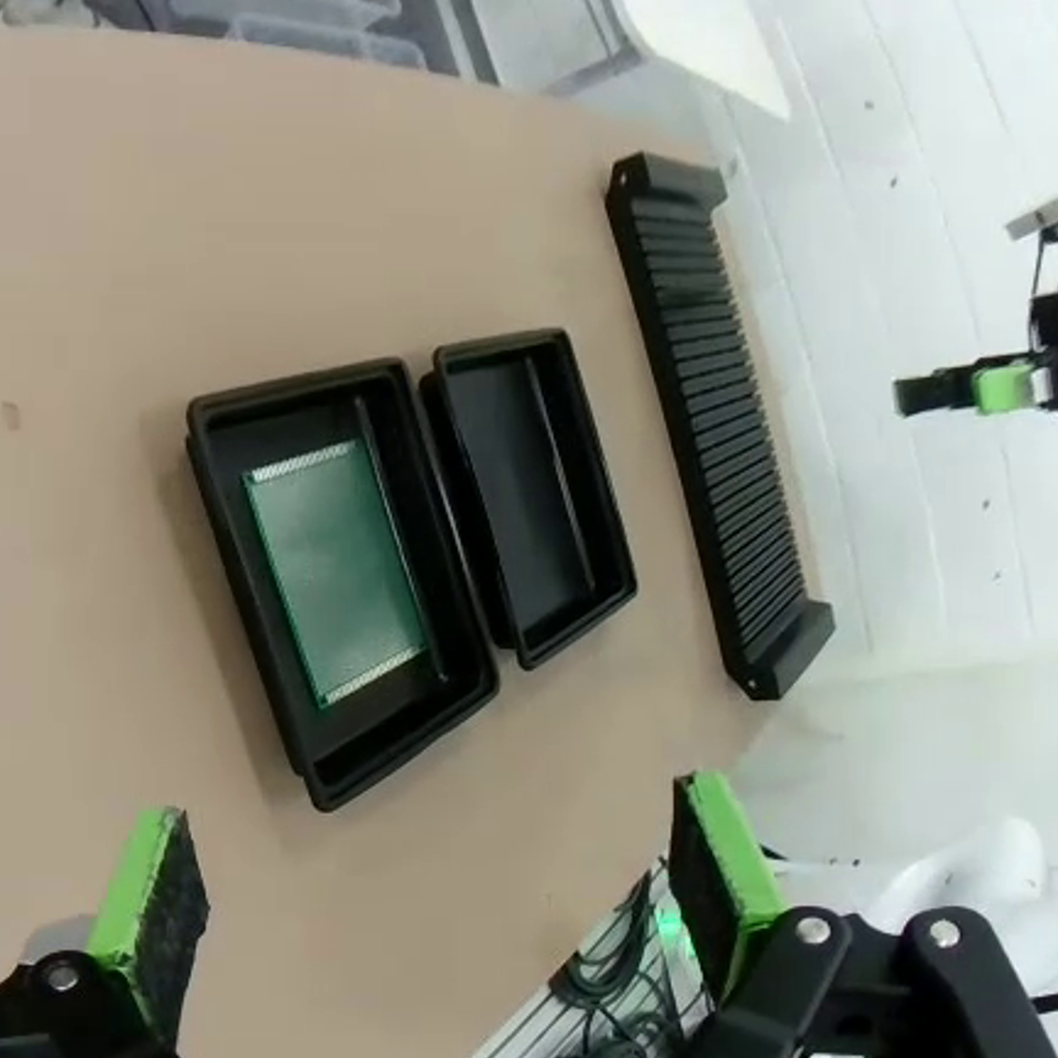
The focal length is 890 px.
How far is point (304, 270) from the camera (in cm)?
44.6
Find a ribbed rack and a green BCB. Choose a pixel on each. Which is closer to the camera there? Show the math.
Ribbed rack: pixel (721, 420), depth ≈ 75.5 cm
Green BCB: pixel (334, 571), depth ≈ 43.3 cm
Depths: 43.3 < 75.5
Closer to the camera: green BCB
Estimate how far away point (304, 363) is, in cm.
43.9
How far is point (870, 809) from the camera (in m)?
1.697
